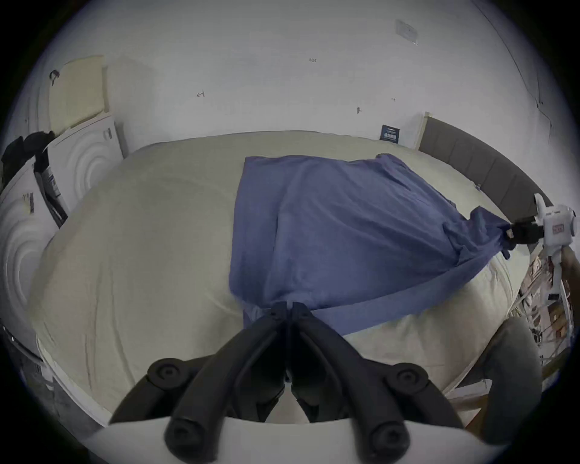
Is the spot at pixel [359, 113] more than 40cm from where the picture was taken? Yes
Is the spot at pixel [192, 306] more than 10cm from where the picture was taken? Yes
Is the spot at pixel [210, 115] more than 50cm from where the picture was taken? Yes
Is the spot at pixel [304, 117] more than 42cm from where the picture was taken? Yes
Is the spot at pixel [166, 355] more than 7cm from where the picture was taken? Yes
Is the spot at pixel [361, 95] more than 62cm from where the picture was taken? Yes
